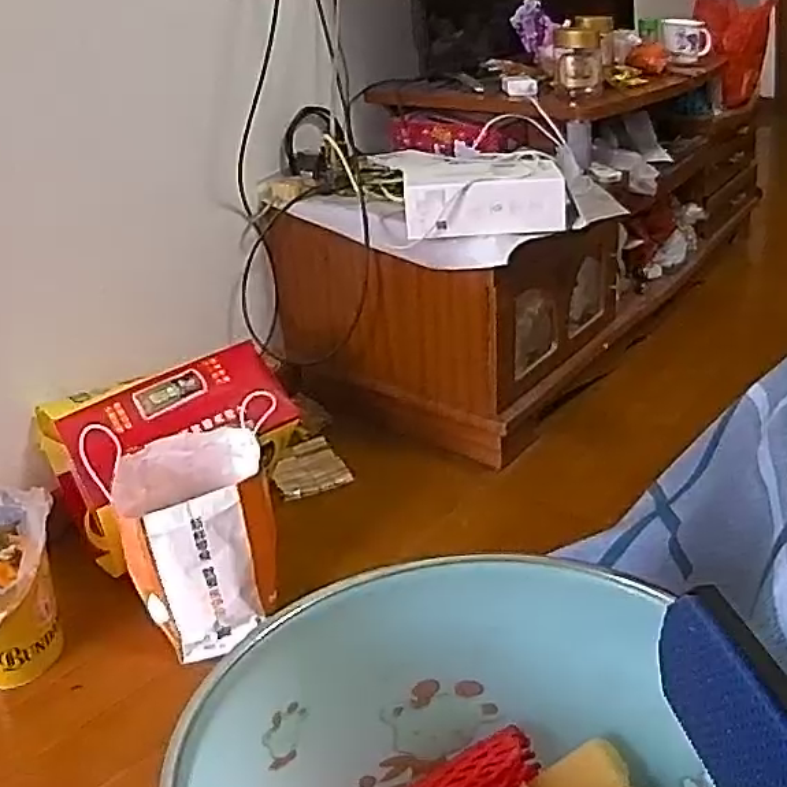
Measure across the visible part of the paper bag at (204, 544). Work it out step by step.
Actual size ≈ 19.7 cm
Edge pixels: (126, 559), (274, 532)
Size in pixels = √((274 − 126)² + (559 − 532)²) = 150 px
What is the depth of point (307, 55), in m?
1.510
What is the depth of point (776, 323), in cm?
178.5
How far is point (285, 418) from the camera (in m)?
1.259
